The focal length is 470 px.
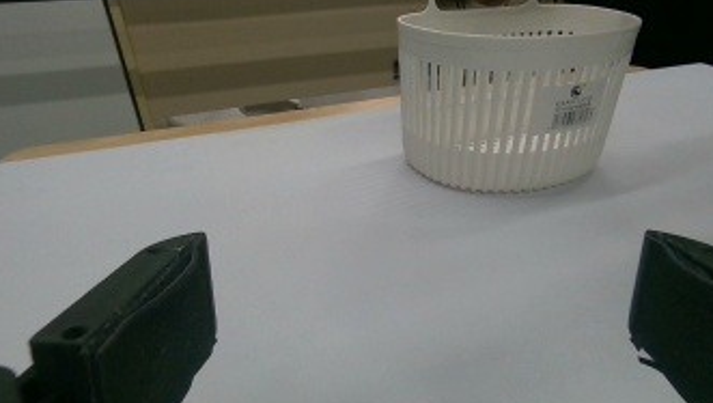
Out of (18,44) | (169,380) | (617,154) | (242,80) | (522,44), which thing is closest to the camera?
(169,380)

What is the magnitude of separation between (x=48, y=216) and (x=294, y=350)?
0.696 ft

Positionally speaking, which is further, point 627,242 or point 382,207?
point 382,207

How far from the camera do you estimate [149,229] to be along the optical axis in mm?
289

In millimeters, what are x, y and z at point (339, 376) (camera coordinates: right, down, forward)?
(-7, 70, 185)

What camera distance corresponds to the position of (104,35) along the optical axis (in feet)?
4.091

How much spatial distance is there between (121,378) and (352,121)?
1.312ft

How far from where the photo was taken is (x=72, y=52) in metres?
1.239

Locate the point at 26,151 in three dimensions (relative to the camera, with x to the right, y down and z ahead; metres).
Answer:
(-0.319, -0.047, 0.462)

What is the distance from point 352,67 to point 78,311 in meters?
1.552

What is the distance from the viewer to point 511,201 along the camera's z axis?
30.2cm

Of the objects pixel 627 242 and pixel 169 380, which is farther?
pixel 627 242

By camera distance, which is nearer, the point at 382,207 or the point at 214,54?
the point at 382,207

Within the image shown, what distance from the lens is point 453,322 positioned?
20.9 centimetres

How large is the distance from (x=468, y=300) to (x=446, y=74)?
0.455 ft

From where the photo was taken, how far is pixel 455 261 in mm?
249

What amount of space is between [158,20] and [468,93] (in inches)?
48.67

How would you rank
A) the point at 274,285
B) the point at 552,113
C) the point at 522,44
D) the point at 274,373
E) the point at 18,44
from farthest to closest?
the point at 18,44
the point at 552,113
the point at 522,44
the point at 274,285
the point at 274,373

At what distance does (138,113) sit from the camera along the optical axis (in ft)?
4.466

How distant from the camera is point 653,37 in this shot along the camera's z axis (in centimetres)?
107.5

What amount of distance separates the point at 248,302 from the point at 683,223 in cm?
25.5

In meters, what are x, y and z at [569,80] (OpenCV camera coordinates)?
(0.125, -0.070, 0.272)

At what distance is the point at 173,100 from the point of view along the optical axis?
1.400 metres
